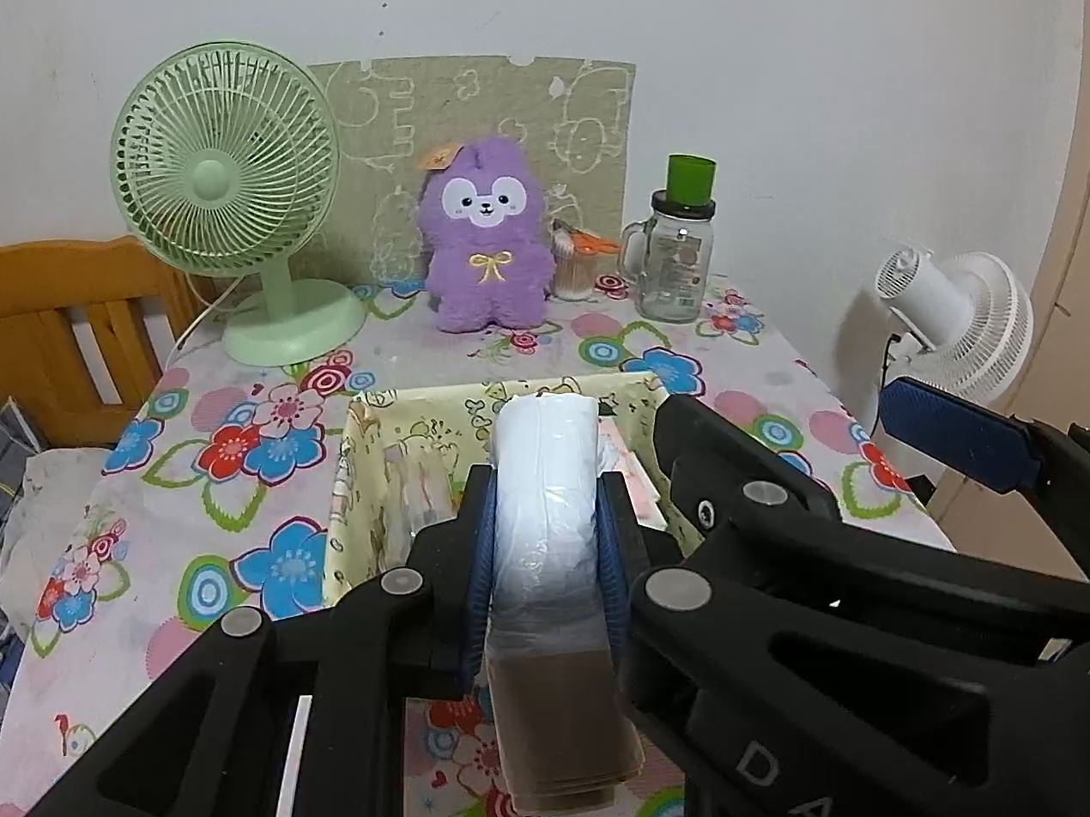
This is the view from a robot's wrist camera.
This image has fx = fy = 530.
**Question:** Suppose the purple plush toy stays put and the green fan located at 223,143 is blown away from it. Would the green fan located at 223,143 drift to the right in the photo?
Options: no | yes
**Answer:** no

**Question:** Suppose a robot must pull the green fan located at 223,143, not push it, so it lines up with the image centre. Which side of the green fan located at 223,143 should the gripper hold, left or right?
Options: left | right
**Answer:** right

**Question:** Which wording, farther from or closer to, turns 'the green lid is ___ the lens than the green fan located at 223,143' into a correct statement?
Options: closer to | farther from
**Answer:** farther from

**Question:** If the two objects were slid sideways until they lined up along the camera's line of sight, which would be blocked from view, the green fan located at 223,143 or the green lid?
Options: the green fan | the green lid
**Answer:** the green lid

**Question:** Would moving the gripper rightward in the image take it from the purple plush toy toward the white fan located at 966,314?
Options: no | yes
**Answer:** yes

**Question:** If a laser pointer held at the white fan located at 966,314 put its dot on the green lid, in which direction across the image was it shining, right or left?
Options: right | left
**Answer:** left

